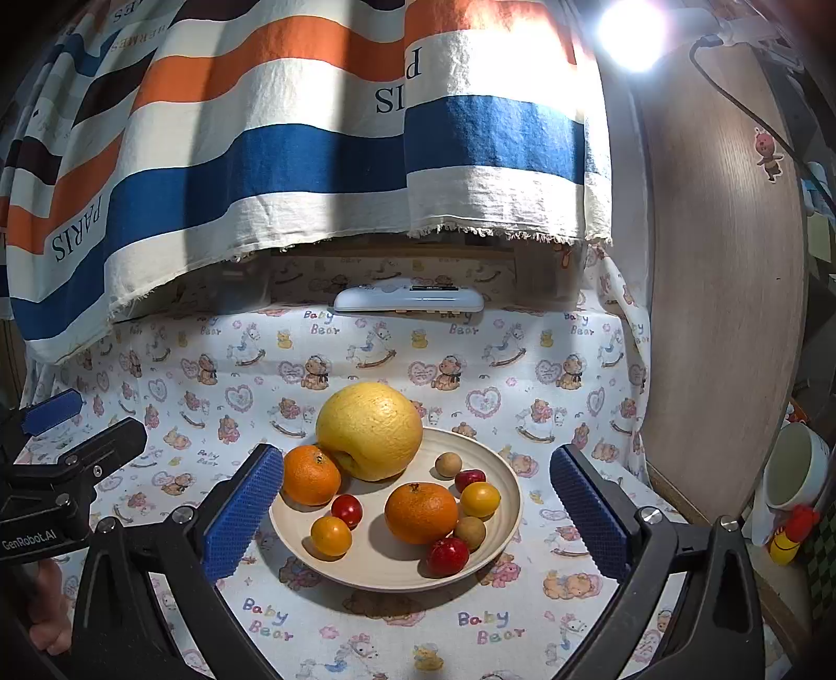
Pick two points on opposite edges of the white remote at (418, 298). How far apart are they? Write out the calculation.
Real size ≈ 13.8 cm
Opposite edges: (335, 298), (483, 298)
Size in pixels = 483 − 335 = 148 px
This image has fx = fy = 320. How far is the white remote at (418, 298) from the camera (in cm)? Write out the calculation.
Depth = focal length × real size ÷ size in pixels = 320 × 13.8 ÷ 148 = 29.8 cm
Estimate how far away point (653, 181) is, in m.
0.255
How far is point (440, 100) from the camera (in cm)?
19.9
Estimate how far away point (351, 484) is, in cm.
25.9
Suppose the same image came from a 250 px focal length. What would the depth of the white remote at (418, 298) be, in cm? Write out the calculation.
Depth = focal length × real size ÷ size in pixels = 250 × 13.8 ÷ 148 = 23.3 cm
